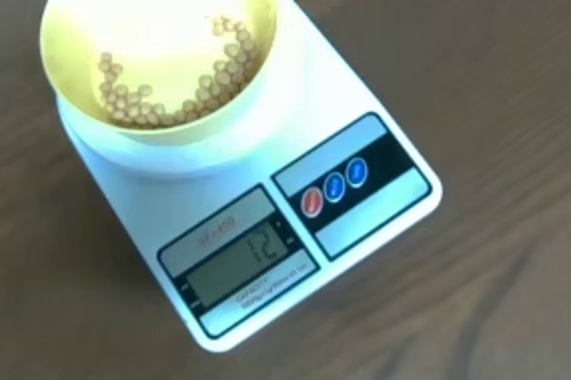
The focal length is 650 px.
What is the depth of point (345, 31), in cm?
39.5
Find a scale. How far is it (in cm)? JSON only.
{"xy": [255, 209], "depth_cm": 34.3}
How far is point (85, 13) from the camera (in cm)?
34.6
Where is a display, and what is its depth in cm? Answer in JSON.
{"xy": [255, 253], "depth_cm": 34.1}
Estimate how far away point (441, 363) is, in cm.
32.7
